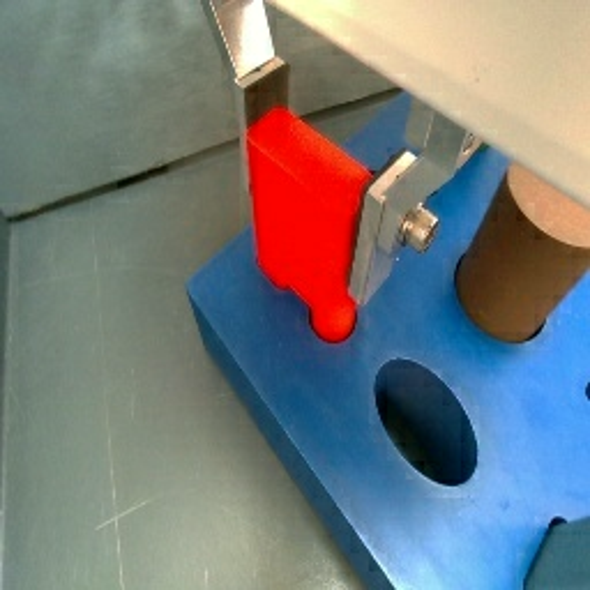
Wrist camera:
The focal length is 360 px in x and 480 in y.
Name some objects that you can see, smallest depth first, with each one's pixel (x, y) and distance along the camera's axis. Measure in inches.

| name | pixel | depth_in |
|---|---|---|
| brown cylinder | [531, 245] | 4.9 |
| blue board with holes | [436, 452] | 6.8 |

